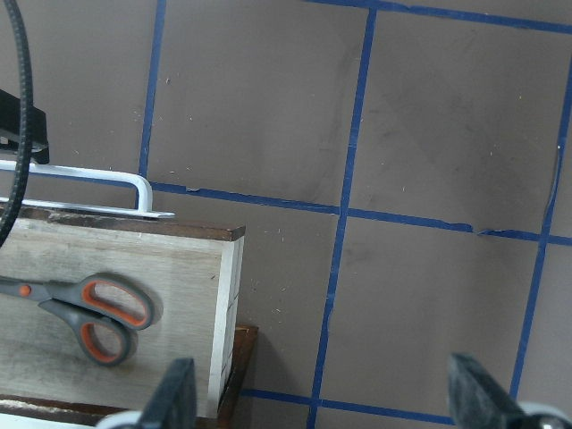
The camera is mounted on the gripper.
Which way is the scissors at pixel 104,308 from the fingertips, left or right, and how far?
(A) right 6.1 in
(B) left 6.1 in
(B) left 6.1 in
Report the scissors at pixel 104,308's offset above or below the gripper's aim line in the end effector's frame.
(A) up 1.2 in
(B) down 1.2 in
(B) down 1.2 in
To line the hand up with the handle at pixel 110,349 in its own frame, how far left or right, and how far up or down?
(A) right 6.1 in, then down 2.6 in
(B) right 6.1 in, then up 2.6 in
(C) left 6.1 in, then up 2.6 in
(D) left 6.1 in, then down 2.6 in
(D) left 6.1 in, then down 2.6 in
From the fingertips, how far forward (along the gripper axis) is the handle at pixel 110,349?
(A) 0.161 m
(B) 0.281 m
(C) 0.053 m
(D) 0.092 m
(A) 0.161 m
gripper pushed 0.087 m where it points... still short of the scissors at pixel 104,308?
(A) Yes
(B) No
(A) Yes
